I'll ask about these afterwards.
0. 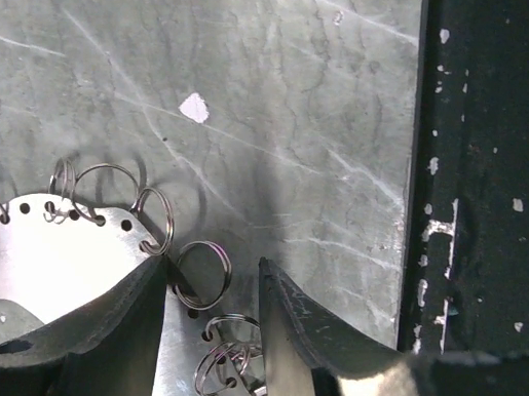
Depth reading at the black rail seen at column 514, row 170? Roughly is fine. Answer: 15 cm
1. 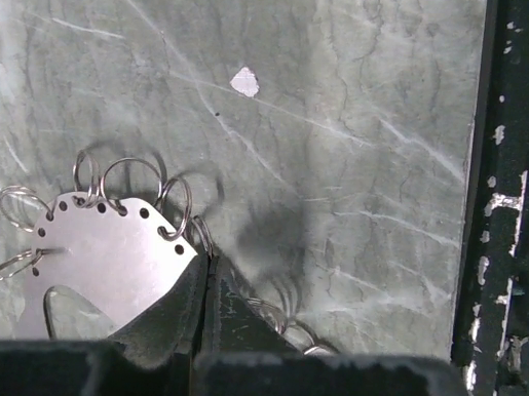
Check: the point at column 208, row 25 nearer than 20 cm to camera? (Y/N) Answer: Y
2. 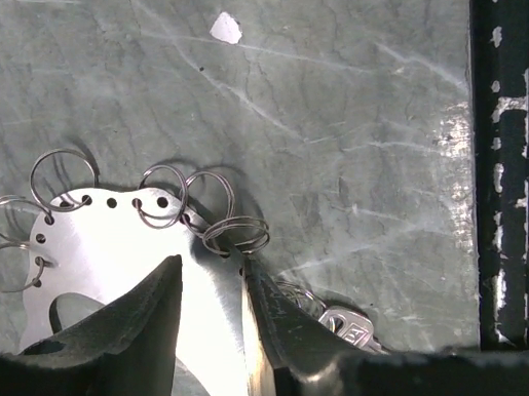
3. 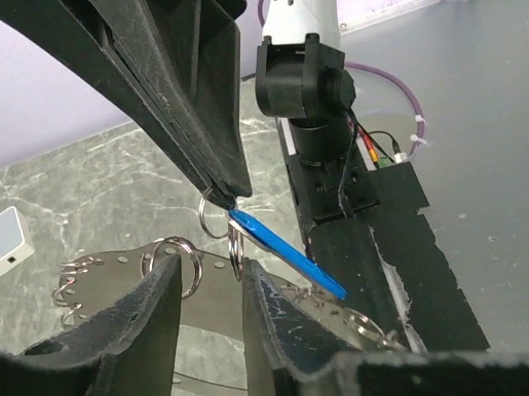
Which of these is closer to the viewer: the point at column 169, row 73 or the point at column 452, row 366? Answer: The point at column 452, row 366
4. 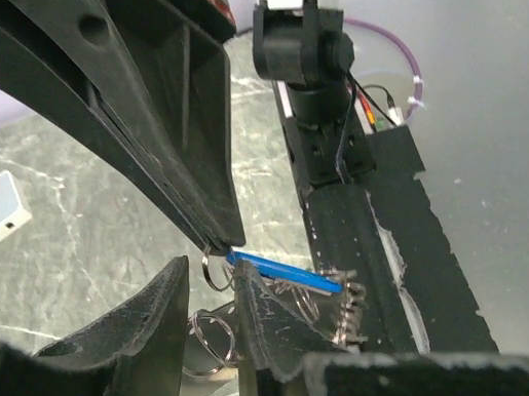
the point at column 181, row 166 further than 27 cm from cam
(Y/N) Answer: N
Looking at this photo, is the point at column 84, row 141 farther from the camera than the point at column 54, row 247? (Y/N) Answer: N
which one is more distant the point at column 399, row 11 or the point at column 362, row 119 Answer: The point at column 399, row 11
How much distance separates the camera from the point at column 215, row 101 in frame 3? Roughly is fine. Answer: 17 cm
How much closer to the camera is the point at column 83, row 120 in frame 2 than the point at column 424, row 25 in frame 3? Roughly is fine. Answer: 50 cm
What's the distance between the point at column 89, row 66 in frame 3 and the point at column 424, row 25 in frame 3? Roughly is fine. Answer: 62 cm
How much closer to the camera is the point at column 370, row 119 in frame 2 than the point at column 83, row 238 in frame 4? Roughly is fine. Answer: 38 cm
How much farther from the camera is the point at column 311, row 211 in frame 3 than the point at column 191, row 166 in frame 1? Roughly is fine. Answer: 31 cm
